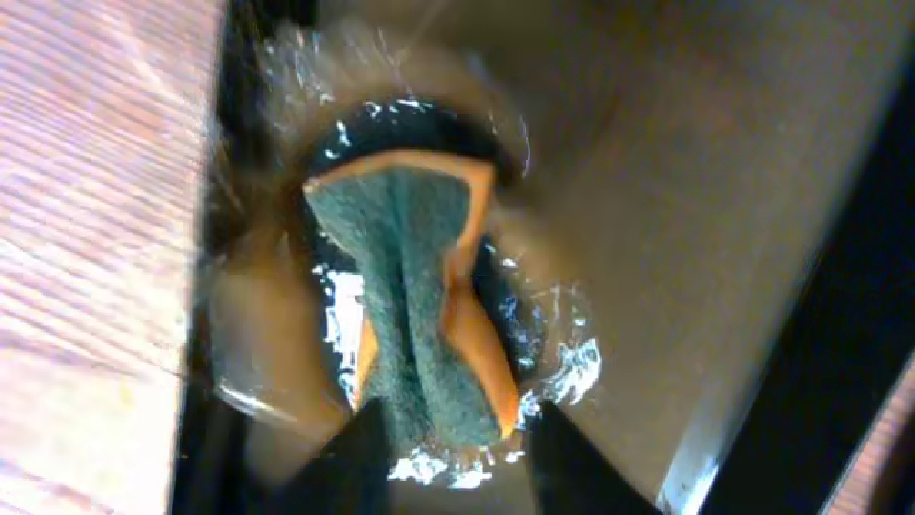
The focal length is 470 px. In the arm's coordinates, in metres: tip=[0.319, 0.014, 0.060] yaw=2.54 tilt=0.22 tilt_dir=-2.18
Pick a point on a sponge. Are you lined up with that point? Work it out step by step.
Sponge: at (408, 272)
Going straight down, the gripper lands at: (457, 308)
Error right in the image ≈ -0.012 m
Error up in the image ≈ 0.023 m
Image right, in the arm's axes = (cos(yaw), sin(yaw)) = (cos(2.54), sin(2.54)) = (-0.824, 0.566)
Image up, in the arm's axes = (-sin(yaw), cos(yaw)) = (-0.566, -0.824)
Move = error right × image right + error up × image up = -0.012 × (-0.824, 0.566) + 0.023 × (-0.566, -0.824) = (-0.003, -0.026) m
New position = tip + move = (0.319, 0.014) + (-0.003, -0.026) = (0.316, -0.012) m
Distance to move = √((-0.003)² + (-0.026)²) = 0.026 m
Lined up (within 0.02 m)? 0.026 ≥ 0.02, so no
